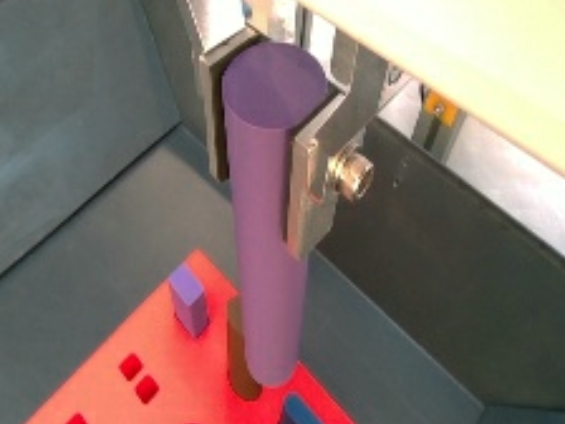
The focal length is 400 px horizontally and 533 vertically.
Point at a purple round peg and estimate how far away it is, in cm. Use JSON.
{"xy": [268, 89], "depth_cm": 12.1}
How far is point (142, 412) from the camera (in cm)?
36.6
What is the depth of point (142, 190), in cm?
54.5
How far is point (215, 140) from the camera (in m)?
0.142
